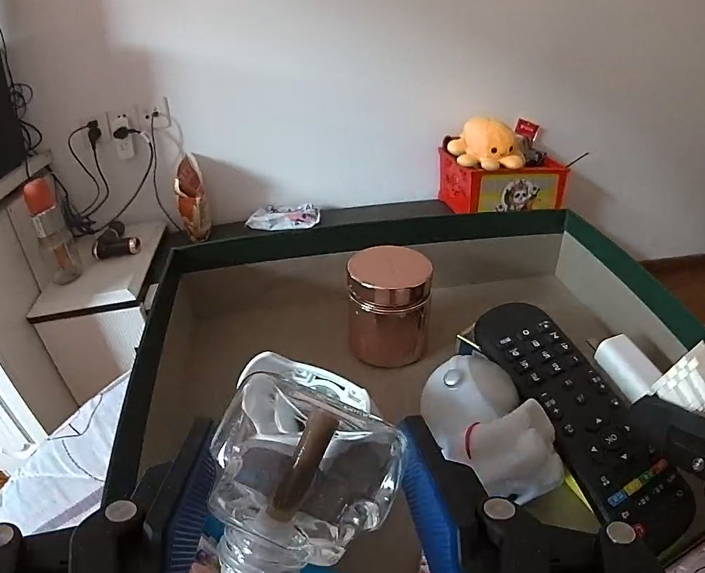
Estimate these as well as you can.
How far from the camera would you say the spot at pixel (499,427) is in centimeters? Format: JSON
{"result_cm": 13.7}
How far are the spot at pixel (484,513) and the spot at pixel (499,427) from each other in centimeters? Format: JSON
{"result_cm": 7.1}
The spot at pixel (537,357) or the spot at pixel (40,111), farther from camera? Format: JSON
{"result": "spot at pixel (40,111)"}
